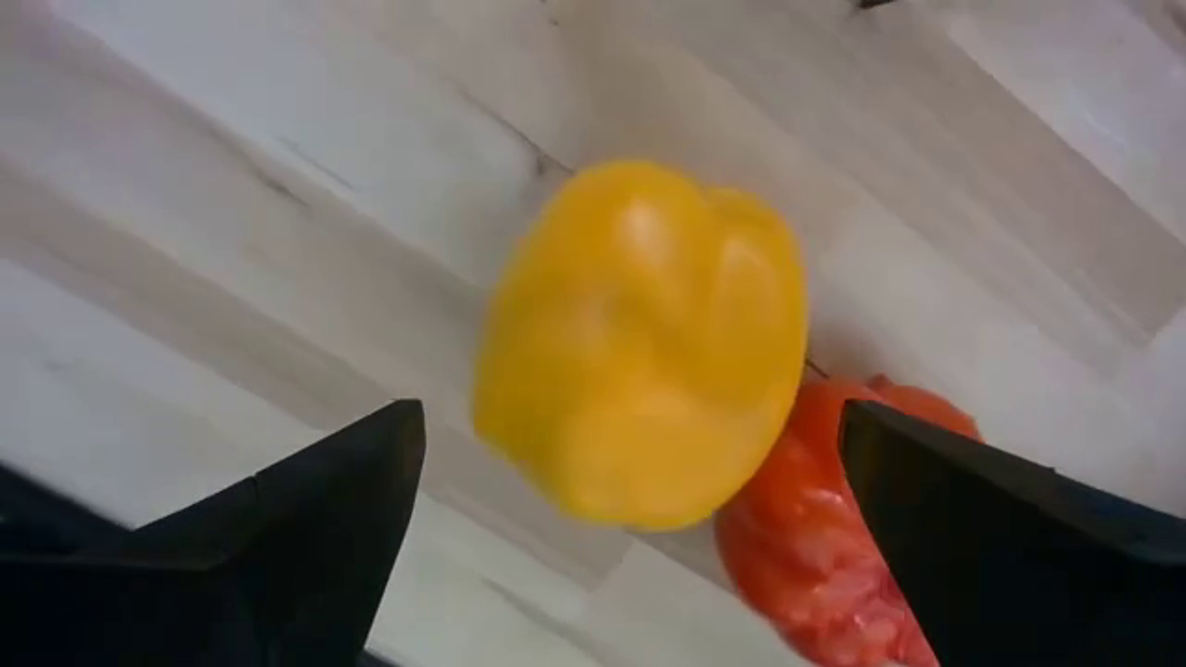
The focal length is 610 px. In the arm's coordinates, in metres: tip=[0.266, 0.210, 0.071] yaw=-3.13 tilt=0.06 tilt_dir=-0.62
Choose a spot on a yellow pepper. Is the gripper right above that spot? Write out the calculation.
Yellow pepper: at (638, 343)
Going straight down, the gripper lands at: (646, 392)
Offset right in the picture ≈ -0.002 m
Offset up in the picture ≈ 0.010 m
Picture right, in the arm's axes = (cos(yaw), sin(yaw)) = (cos(-3.13), sin(-3.13)) = (-1.000, -0.012)
Picture up, in the arm's axes = (-sin(yaw), cos(yaw)) = (0.012, -1.000)
Move = offset right × picture right + offset up × picture up = -0.002 × (-1.000, -0.012) + 0.010 × (0.012, -1.000) = (0.002, -0.010) m
Target = tip + move = (0.266, 0.210) + (0.002, -0.010) = (0.268, 0.200) m
Distance to move = √(0.002² + (-0.010)²) = 0.010 m
Lined up (within 0.02 m)? 0.010 < 0.02, so yes
